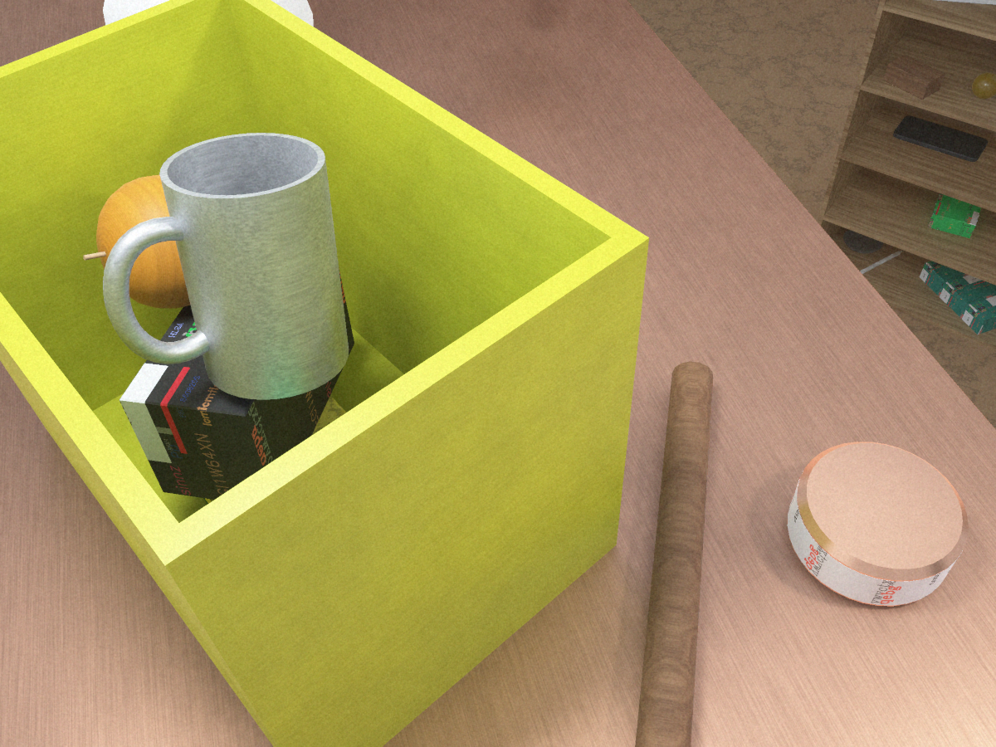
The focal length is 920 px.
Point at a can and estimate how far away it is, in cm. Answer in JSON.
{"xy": [876, 523], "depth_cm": 46.9}
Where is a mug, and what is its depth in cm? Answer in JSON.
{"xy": [245, 266], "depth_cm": 38.4}
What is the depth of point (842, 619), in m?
0.473
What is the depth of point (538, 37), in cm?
86.6
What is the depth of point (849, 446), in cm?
50.1
